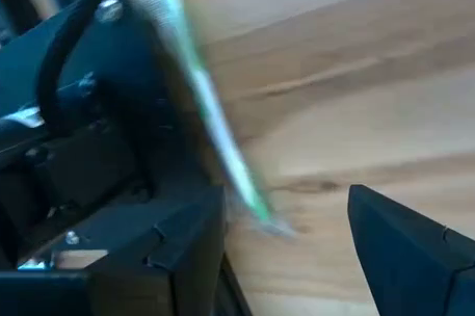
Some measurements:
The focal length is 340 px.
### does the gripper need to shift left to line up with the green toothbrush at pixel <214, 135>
yes

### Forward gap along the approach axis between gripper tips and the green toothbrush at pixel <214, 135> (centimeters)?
6.6 centimeters

